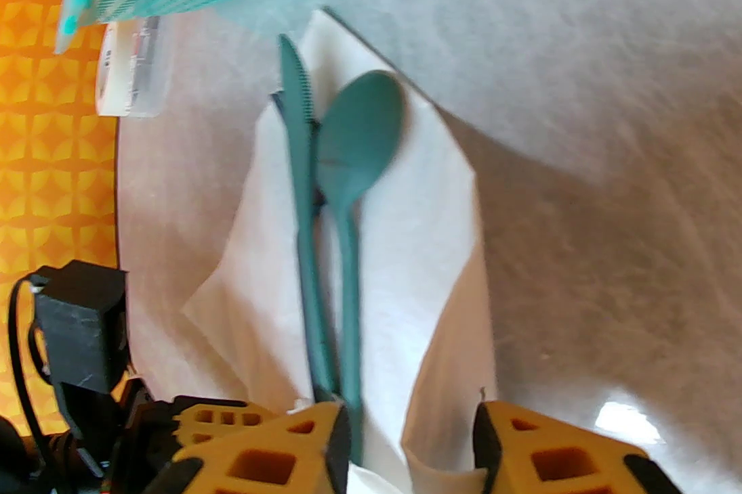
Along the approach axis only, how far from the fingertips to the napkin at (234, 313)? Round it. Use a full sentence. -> The forward offset of the napkin at (234, 313) from the gripper's fingertips along the gripper's pointing direction is 11cm.
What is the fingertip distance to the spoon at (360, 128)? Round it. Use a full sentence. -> The gap between the jaw tips and the spoon at (360, 128) is about 9cm.
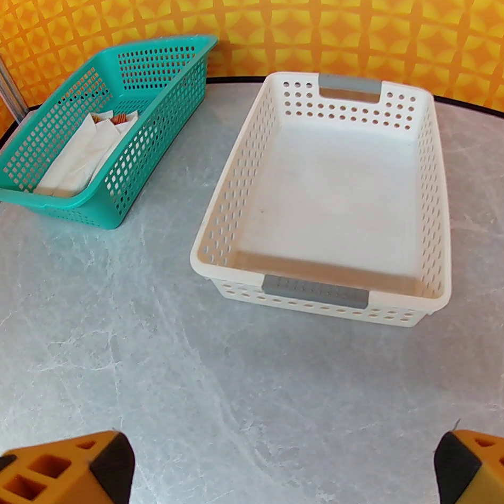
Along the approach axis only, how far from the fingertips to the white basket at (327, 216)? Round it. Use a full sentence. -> The forward offset of the white basket at (327, 216) from the gripper's fingertips along the gripper's pointing direction is 31cm.
